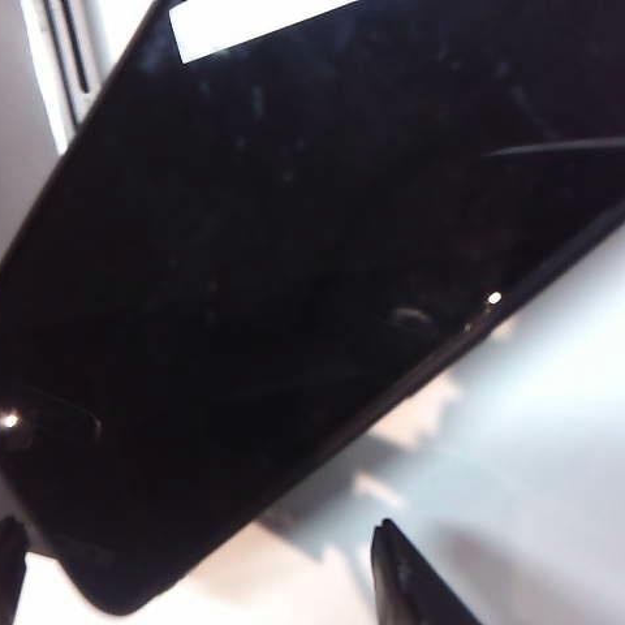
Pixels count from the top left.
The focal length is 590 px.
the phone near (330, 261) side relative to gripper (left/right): right
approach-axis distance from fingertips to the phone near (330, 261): 2.7 cm
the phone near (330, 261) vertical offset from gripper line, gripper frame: 3.7 cm up
